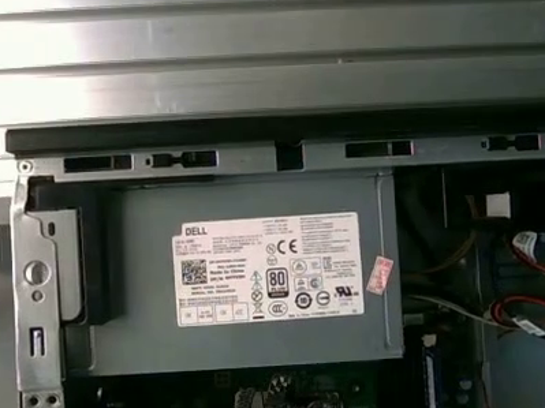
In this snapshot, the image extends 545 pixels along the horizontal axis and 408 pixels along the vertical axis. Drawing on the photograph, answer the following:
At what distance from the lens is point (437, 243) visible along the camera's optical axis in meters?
0.387

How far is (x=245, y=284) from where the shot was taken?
0.732 ft

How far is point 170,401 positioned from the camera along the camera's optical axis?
357 mm

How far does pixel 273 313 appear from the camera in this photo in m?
0.224

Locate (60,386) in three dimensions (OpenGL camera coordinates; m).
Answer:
(-0.081, -0.070, -0.202)

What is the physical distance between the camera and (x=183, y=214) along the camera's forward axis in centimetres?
22.1

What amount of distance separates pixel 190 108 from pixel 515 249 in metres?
0.227

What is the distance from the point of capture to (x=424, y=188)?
1.275ft

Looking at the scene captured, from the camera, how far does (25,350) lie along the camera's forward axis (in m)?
0.201

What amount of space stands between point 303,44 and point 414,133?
0.189m

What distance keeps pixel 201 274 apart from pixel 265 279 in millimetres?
26

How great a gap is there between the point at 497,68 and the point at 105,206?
12.19 inches

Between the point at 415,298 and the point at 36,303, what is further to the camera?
the point at 415,298

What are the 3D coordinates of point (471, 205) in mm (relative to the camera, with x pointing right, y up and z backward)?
(86, -1, -241)

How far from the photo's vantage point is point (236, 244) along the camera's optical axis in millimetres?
223

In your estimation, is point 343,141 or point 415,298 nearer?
point 343,141

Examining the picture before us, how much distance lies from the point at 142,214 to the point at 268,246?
53 mm

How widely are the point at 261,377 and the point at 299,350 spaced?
149mm

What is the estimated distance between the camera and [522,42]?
403mm

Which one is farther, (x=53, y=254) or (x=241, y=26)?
(x=241, y=26)

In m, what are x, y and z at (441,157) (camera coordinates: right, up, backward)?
(0.068, 0.019, -0.223)
